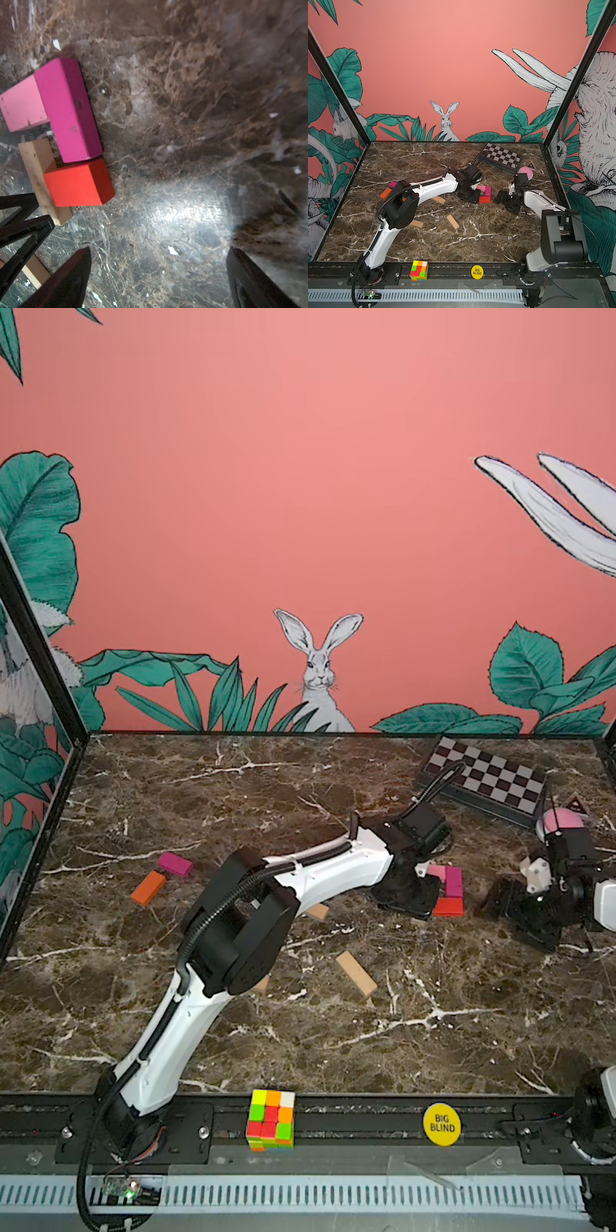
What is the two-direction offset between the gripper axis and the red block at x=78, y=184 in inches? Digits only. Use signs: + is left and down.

(2.3, -0.6)

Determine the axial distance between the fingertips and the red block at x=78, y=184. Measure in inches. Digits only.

1.7

